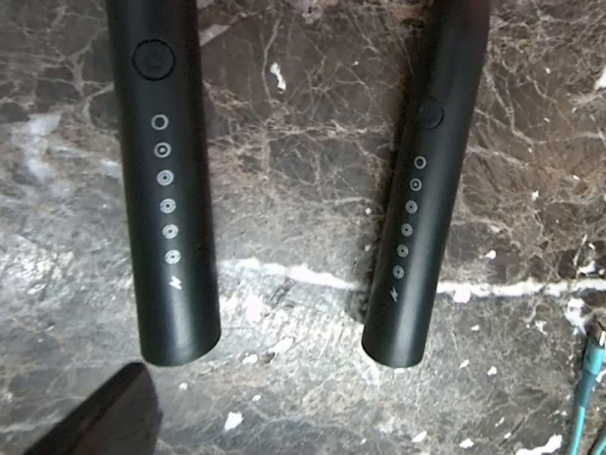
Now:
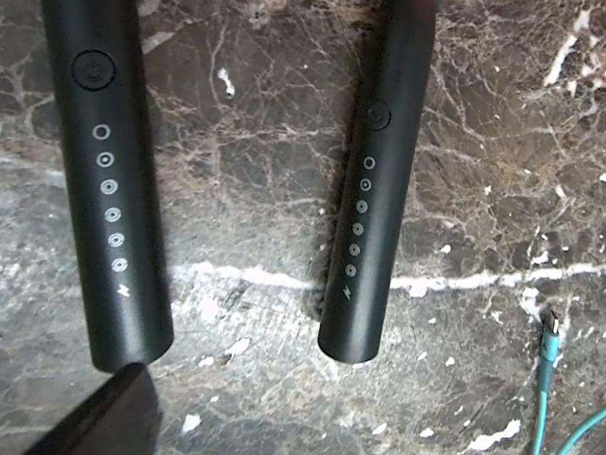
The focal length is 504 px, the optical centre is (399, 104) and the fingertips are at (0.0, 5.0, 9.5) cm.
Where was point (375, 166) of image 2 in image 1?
[426, 166]
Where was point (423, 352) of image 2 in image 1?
[466, 359]
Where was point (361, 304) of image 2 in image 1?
[408, 307]
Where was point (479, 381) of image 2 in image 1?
[521, 392]
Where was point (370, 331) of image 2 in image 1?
[416, 336]
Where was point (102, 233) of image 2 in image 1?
[156, 225]
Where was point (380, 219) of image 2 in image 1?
[429, 221]
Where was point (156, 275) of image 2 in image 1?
[207, 269]
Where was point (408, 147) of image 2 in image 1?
[459, 147]
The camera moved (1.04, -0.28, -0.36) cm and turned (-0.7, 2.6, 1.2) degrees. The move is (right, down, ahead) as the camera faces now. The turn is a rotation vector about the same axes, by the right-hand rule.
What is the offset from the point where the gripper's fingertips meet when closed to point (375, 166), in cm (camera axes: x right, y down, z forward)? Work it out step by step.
Same point in image 1: (426, 166)
Lens distortion: small
With the camera's turn undone = (426, 166) rotated by (0.7, -2.6, -1.2) degrees = (404, 159)
Disparity in x = 404 - 375 = 29 px
Pixels from centre = 404 - 399 = 5 px
Depth = (focal length * move right - pixels from centre * move ahead) / disparity = (504 * 1.04 - 5 * (-0.36)) / 29 = (524.16 - (-1.8)) / 29 = 525.96 / 29 = 18.1 cm
Right of the camera = (x - centre x) * depth / focal length = (375 - 399) * 18.1 / 504 = -0.9 cm
Down from the camera = (y - centre y) * depth / focal length = (166 - 104) * 18.1 / 504 = 2.2 cm
From the fingertips = (right, down, depth) - fingertips = (-0.9, 2.2, 18.1) - (0.0, 5.0, 9.5) = (-0.9, -2.8, 8.6) cm
Between the fingers? no
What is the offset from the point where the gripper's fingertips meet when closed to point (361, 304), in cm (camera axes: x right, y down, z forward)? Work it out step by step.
Same point in image 1: (408, 307)
Lens distortion: small
With the camera's turn undone = (408, 307) rotated by (0.7, -2.6, -1.2) degrees = (389, 300)
Disparity in x = 389 - 361 = 28 px
Pixels from centre = 389 - 399 = -10 px
Depth = (focal length * move right - pixels from centre * move ahead) / disparity = (504 * 1.04 - (-10) * (-0.36)) / 28 = (524.16 - 3.6) / 28 = 520.56 / 28 = 18.6 cm
Right of the camera: about -1.4 cm
Down from the camera: about 6.9 cm
From the fingertips = (right, down, depth) - fingertips = (-1.4, 6.9, 18.6) - (0.0, 5.0, 9.5) = (-1.4, 1.9, 9.1) cm
Between the fingers? no
